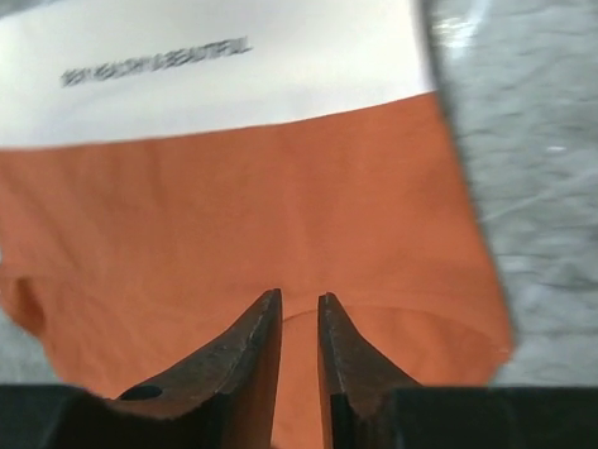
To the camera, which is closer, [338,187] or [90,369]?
[338,187]

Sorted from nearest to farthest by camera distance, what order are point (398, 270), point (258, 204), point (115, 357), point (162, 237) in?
point (398, 270) → point (258, 204) → point (162, 237) → point (115, 357)

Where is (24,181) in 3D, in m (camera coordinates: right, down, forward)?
(-0.178, -0.028, 0.327)

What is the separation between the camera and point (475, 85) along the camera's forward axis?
0.185m

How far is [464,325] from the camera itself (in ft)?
0.673

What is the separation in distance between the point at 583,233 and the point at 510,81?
6.2 cm

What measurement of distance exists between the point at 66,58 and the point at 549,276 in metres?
0.271

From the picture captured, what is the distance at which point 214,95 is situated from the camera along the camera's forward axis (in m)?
0.242

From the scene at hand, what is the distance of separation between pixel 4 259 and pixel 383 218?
11.22 inches

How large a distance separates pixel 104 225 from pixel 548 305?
0.795 feet

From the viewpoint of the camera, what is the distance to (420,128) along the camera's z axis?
19.7 centimetres

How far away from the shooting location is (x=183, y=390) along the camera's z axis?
0.077 metres

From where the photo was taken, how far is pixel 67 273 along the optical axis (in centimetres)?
32.8

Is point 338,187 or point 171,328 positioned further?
point 171,328

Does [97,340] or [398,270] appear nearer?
[398,270]

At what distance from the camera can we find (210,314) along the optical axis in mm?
272

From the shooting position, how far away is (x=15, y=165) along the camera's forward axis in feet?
1.076

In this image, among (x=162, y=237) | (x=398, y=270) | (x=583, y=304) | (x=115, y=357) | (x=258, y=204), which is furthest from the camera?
(x=115, y=357)

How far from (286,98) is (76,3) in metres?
0.137

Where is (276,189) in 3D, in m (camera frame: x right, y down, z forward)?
(-0.011, -0.017, 0.236)

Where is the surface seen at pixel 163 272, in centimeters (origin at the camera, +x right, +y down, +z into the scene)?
(-7.6, 2.7, 28.3)

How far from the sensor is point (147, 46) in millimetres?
255

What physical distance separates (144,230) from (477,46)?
0.643 ft
